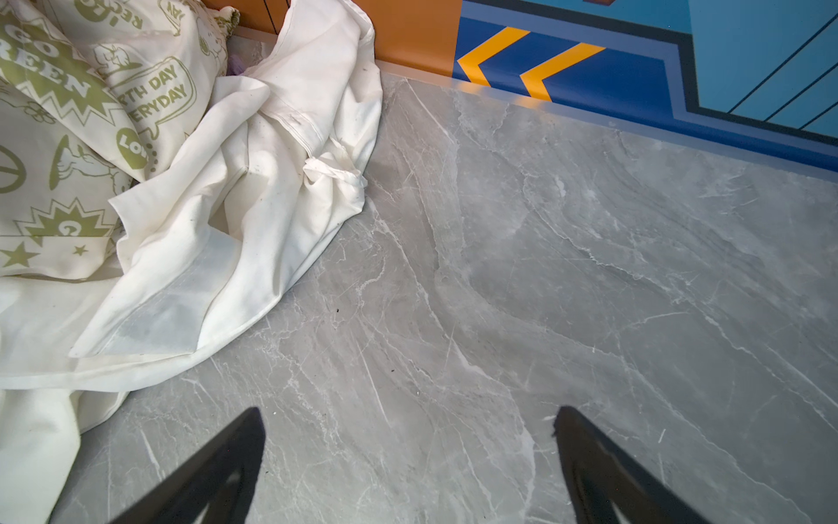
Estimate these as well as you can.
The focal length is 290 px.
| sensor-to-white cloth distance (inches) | 9.7 |
